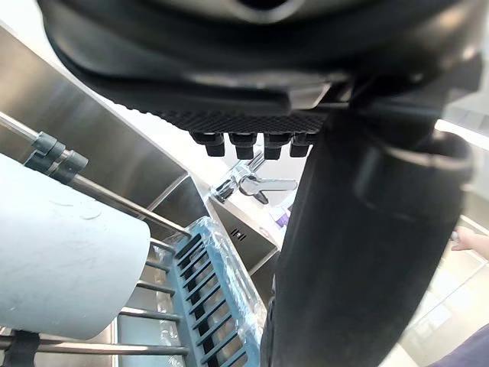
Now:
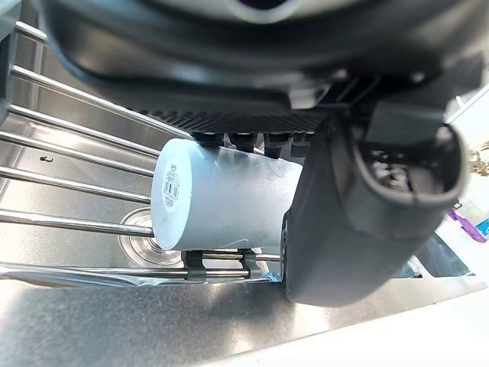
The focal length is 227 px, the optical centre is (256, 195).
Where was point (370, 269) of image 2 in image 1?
moved
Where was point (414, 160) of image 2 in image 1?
moved
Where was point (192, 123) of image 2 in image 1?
on the gripper
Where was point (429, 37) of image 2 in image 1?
on the gripper
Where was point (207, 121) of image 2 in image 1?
on the gripper
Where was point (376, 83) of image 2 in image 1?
on the gripper
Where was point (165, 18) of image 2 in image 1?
on the gripper
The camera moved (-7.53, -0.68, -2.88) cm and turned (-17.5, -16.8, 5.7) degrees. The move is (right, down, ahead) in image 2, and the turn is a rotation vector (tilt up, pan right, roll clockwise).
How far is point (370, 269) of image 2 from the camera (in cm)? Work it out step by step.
Match in image 1: it moved, so can't triangulate
Estimated depth ~ 5.9 cm
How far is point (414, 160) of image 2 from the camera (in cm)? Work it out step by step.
Match in image 1: it moved, so can't triangulate
Estimated depth ~ 5.0 cm
